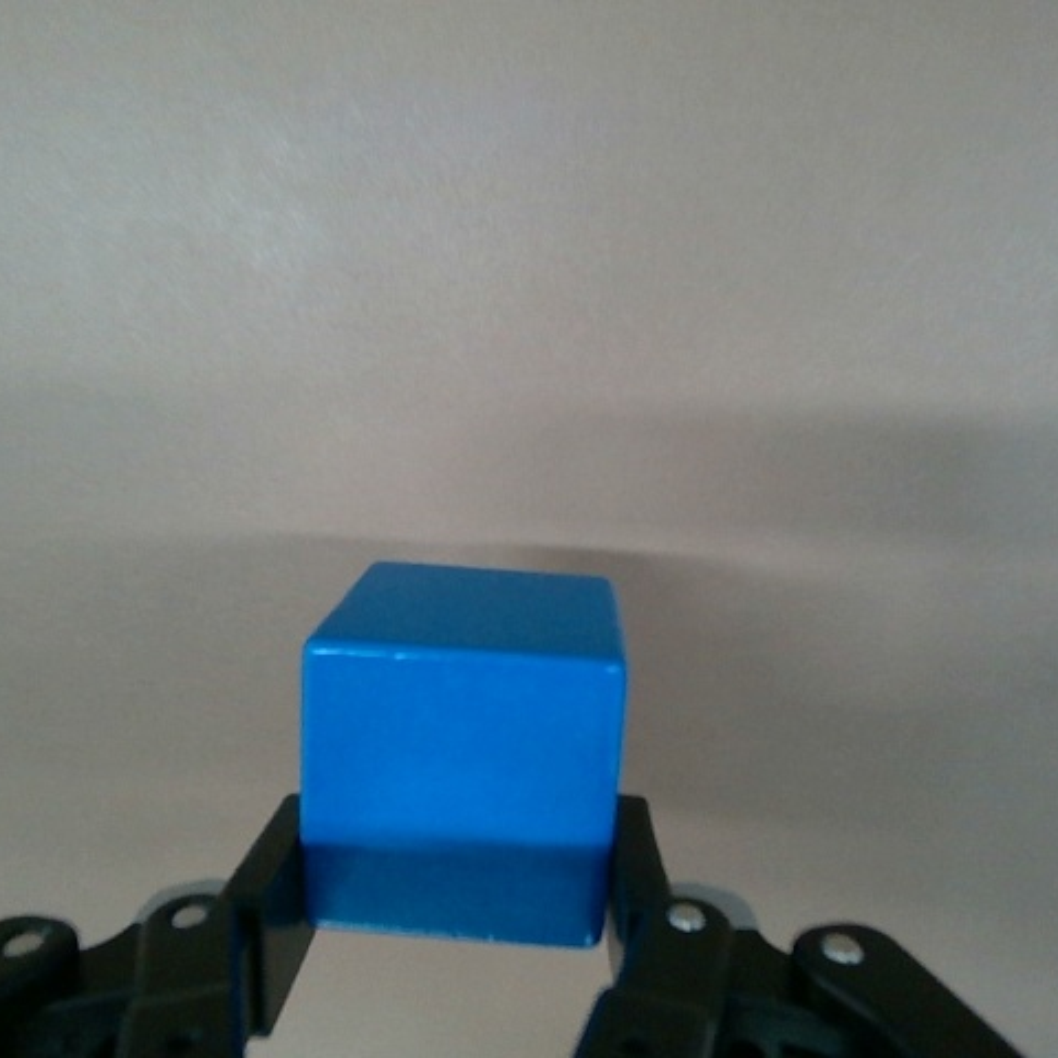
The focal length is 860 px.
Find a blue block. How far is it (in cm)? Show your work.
Pixel: (463, 688)
Opposite edges: (303, 741), (620, 764)
Apparent span = √((620 − 303)² + (764 − 741)²) = 318 px
True span ≈ 5.0 cm
Distance = focal length × true span ÷ apparent span = 860 × 5.0 ÷ 318 = 13.5 cm
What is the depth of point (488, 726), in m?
0.134
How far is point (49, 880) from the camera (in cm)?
26.4
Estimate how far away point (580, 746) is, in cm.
13.3
